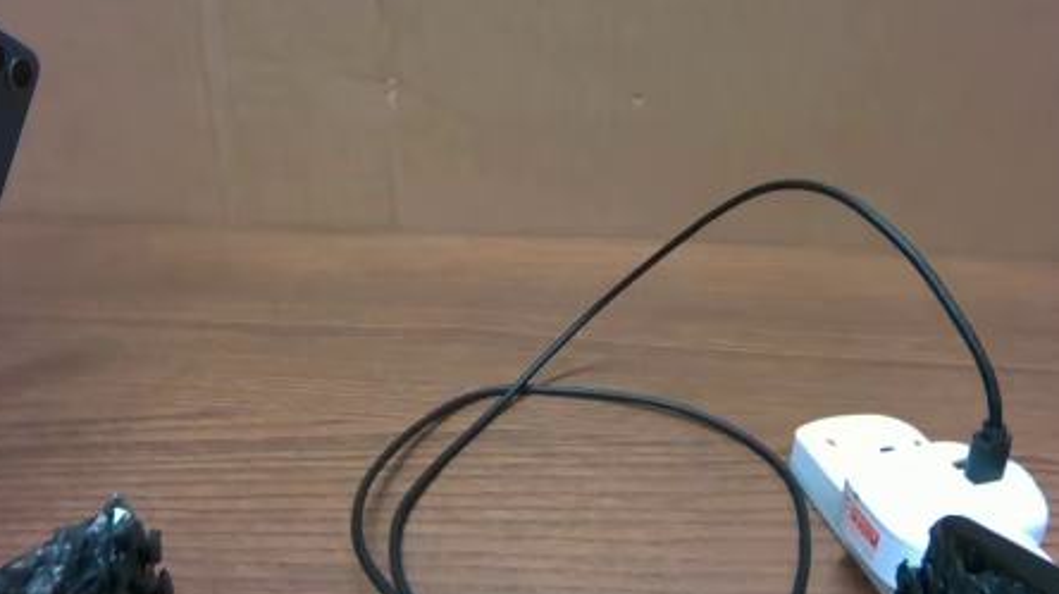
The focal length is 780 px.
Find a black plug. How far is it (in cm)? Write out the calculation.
Pixel: (993, 440)
Edge pixels: (981, 482), (995, 426)
Size in the image = sqrt((995 - 981)^2 + (482 - 426)^2) = 58 px
Real size: about 2.2 cm
Depth = focal length * real size / size in the image = 780 * 2.2 / 58 = 29.6 cm
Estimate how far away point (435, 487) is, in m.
0.365
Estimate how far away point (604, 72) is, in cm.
57.8
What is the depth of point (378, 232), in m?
0.645
